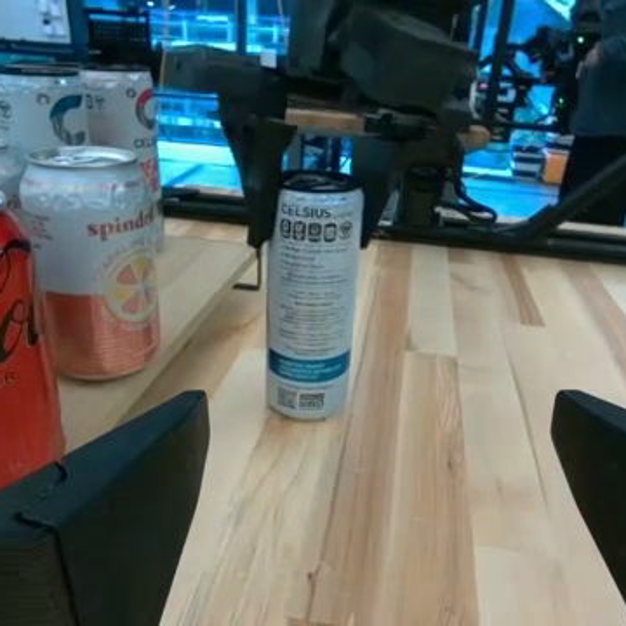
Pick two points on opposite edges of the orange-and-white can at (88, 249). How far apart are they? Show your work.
Real size ≈ 12.8 cm
Edge pixels: (83, 147), (95, 380)
Size in the image = √((95 - 83)² + (380 - 147)²) = 233 px
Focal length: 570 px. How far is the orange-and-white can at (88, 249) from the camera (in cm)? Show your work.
Depth = focal length · real size / size in the image = 570 · 12.8 / 233 = 31.3 cm
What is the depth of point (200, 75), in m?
0.26
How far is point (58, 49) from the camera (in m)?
3.67
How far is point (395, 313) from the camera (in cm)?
54.8
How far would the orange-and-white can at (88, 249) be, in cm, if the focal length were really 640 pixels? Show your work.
Depth = focal length · real size / size in the image = 640 · 12.8 / 233 = 35.2 cm
